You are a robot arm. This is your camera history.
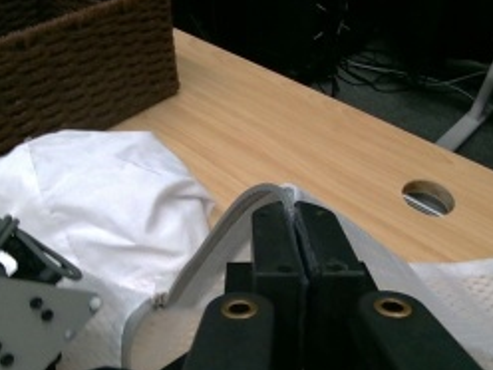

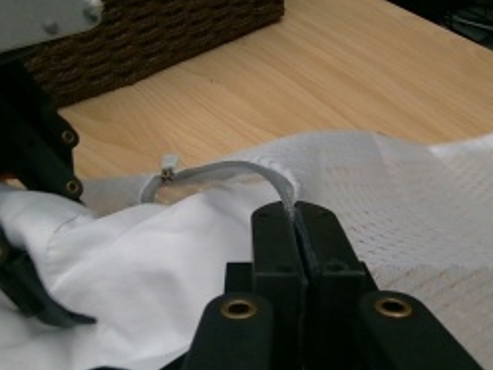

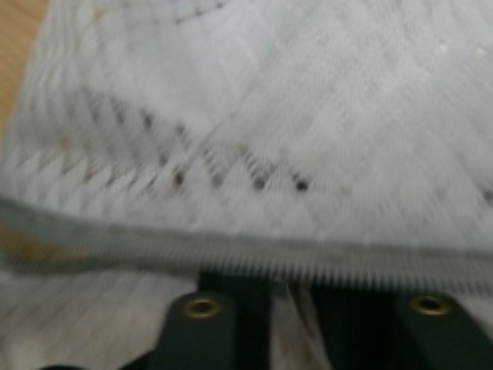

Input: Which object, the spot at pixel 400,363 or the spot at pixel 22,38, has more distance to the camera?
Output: The spot at pixel 22,38 is farther.
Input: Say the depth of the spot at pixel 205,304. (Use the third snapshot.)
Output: 72 millimetres.
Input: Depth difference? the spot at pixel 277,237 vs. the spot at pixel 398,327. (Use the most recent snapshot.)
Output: Estimated 21 millimetres.
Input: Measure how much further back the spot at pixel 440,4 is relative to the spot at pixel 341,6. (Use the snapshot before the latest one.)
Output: It's 1186 millimetres farther away.
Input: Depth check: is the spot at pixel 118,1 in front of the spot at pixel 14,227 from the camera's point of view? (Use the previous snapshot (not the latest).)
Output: No
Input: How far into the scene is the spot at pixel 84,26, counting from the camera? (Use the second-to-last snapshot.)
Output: Depth: 135 millimetres.
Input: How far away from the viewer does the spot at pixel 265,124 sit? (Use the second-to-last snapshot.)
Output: I'd estimate 363 millimetres.
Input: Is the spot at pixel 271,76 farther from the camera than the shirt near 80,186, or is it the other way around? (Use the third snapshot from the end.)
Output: The spot at pixel 271,76 is farther.
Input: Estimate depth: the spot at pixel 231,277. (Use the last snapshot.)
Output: 83 millimetres.
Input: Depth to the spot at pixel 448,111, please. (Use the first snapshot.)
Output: Close to 1670 millimetres.
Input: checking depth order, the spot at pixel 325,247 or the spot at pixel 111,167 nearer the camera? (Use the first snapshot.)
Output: The spot at pixel 325,247 is nearer the lens.
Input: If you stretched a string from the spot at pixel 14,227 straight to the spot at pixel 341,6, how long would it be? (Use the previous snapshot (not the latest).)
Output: Somewhere around 437 millimetres.
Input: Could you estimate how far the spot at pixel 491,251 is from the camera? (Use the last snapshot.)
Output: Estimated at 86 millimetres.
